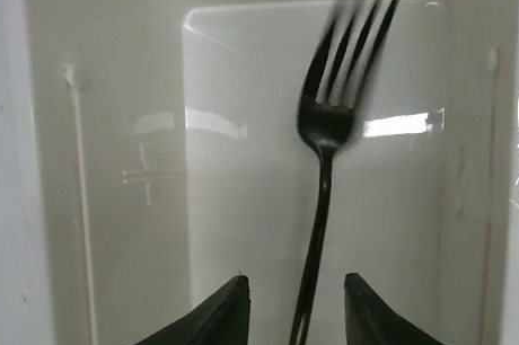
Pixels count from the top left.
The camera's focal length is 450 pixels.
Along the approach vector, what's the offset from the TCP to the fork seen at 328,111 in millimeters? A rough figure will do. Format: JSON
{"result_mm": 84}
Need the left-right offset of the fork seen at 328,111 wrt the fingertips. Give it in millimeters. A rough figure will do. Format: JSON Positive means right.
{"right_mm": 13}
